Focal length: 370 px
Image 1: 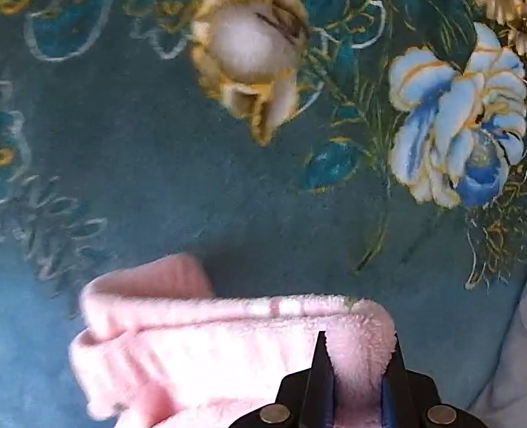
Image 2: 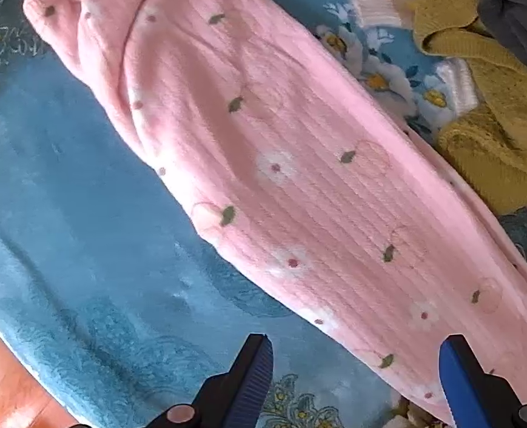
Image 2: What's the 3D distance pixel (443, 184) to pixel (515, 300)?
6 inches
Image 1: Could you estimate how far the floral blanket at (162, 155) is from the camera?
9 inches
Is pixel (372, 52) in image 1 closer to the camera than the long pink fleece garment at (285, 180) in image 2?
yes
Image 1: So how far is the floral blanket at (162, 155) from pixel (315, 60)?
5 inches
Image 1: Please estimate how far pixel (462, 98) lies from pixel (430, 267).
7 inches
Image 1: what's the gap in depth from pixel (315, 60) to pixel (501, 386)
6 inches
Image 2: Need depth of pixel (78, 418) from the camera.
12 inches
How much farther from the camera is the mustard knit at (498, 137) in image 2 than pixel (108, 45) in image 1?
5 inches
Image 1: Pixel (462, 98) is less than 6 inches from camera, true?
no
